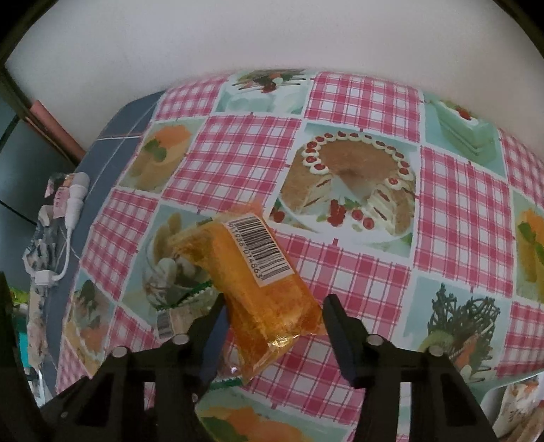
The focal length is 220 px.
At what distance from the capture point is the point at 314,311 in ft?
0.36

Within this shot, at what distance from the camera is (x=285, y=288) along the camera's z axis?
110 millimetres

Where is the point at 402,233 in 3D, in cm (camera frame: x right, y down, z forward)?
(9.7, 0.8, 14.1)

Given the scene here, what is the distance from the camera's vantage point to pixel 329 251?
0.15 metres

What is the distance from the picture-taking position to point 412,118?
0.17 m

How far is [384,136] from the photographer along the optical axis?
177 millimetres

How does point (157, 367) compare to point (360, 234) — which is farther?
point (360, 234)

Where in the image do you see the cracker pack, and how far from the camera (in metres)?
(180,310), 0.137 metres

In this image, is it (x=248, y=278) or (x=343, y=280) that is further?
(x=343, y=280)

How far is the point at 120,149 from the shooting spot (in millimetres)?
306

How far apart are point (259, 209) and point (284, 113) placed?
0.12 meters

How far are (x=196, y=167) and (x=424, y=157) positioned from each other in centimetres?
23.1

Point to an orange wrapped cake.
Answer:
[257,278]

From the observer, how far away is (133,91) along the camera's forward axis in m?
0.40

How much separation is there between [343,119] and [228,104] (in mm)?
141

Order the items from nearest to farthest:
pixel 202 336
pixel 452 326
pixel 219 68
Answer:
pixel 202 336 < pixel 452 326 < pixel 219 68

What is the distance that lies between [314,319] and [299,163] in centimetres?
13.2

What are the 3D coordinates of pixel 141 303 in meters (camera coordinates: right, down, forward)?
(-0.124, 0.074, 0.167)

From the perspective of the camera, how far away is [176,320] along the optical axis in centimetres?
13.3
